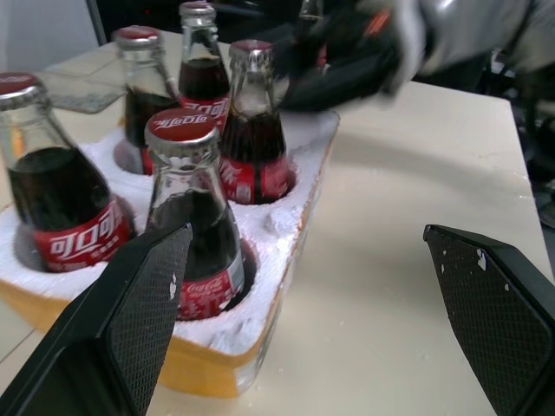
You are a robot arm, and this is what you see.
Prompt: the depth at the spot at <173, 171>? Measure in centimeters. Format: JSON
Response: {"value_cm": 14.1}

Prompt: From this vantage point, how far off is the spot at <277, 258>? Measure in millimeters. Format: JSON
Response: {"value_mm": 201}

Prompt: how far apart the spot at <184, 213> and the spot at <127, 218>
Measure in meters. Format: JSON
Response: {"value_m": 0.087}

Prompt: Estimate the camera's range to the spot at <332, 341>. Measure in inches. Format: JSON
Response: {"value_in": 10.3}

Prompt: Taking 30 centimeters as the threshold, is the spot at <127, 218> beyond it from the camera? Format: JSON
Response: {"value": false}

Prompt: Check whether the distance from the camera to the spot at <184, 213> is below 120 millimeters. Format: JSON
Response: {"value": false}

